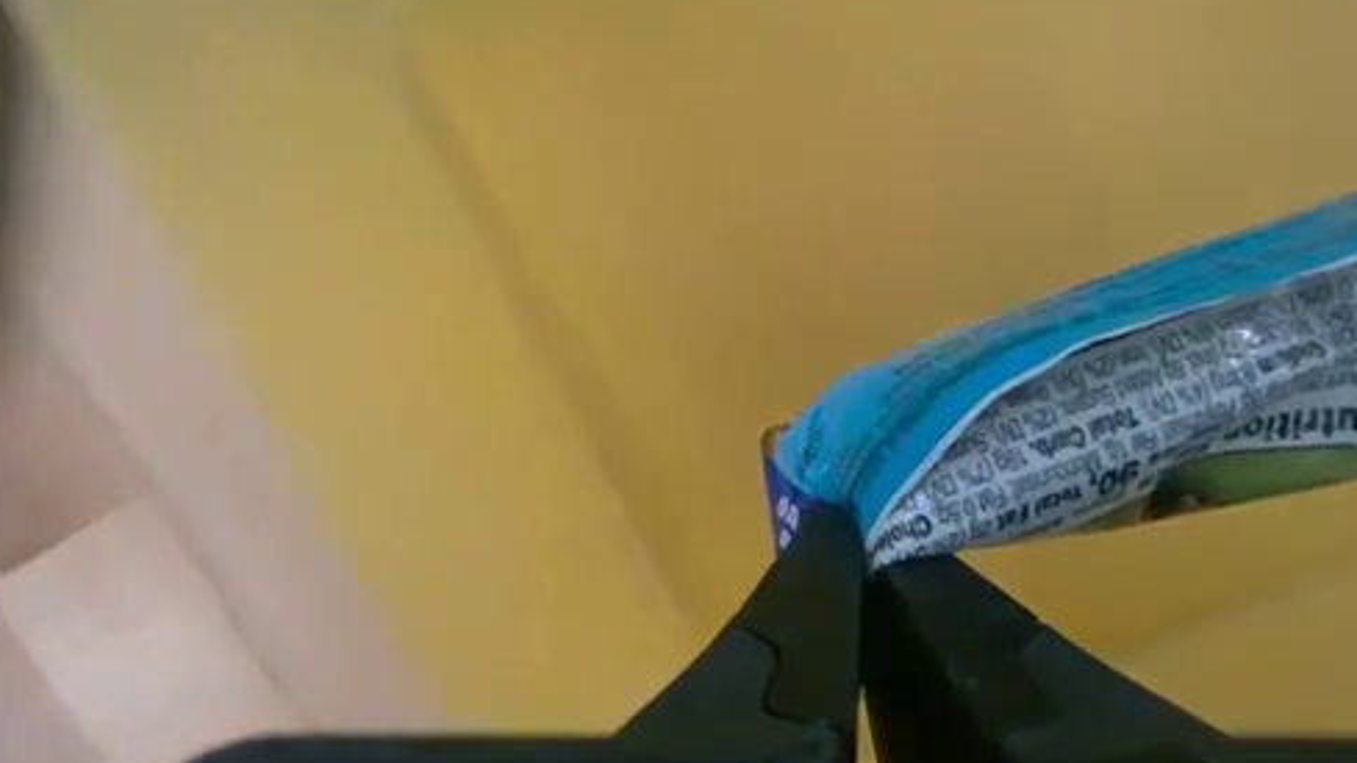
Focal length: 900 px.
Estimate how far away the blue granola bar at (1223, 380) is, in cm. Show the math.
True size ≈ 2.8 cm
Endpoints: (1186, 250), (1257, 498)
Apparent size = √((1257 - 1186)² + (498 - 250)²) = 258 px
Distance from the camera = focal length · true size / apparent size = 900 · 2.8 / 258 = 9.8 cm
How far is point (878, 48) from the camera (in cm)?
14.4
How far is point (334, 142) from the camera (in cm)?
15.5
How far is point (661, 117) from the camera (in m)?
0.149
